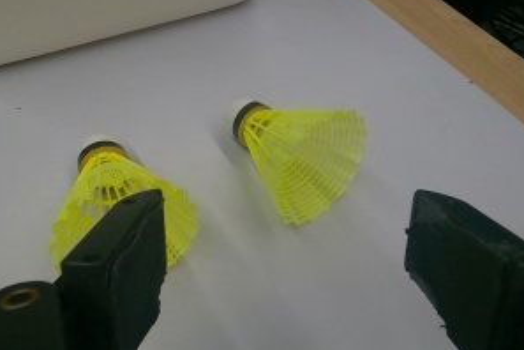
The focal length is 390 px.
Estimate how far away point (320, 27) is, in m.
0.312
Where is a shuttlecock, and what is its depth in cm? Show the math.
Location: (313, 149)
Endpoints: (258, 169), (354, 113)
Apparent span = sqrt((354 - 258)**2 + (169 - 113)**2) = 111 px
Actual span ~ 5.7 cm
Depth = focal length * actual span / apparent span = 390 * 5.7 / 111 = 20.0 cm
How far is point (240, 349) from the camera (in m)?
0.177
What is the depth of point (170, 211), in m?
0.180
